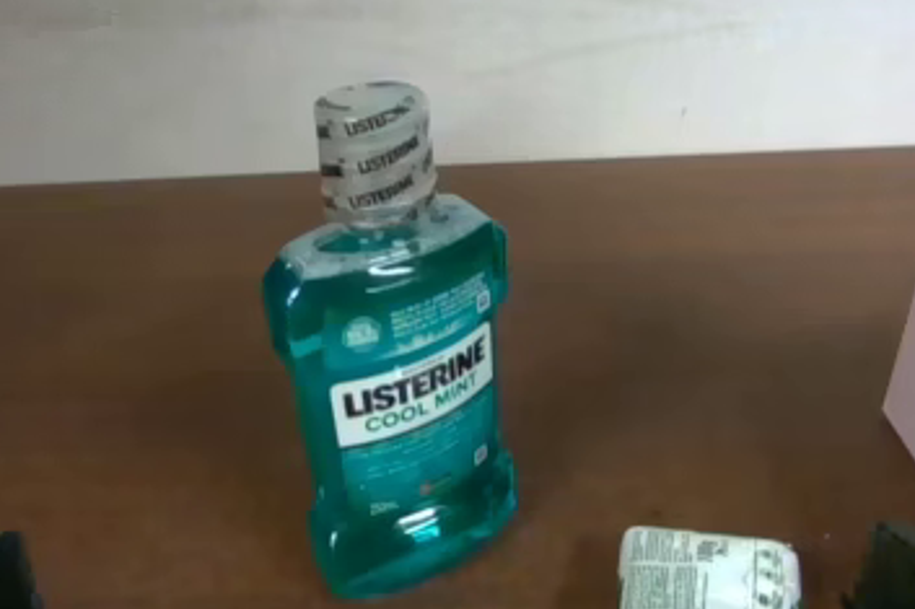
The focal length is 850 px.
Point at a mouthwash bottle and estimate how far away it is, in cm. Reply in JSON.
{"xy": [384, 288], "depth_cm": 23.7}
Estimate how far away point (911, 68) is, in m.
0.585
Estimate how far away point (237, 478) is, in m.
0.352
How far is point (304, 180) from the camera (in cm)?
61.7
